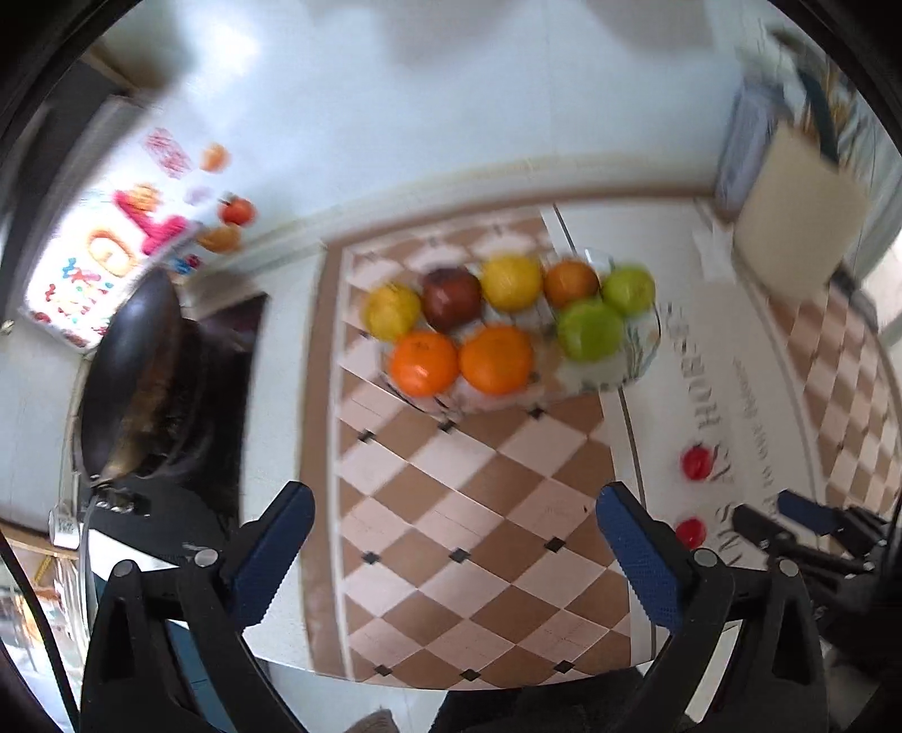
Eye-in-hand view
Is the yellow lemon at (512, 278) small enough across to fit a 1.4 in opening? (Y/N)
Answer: N.
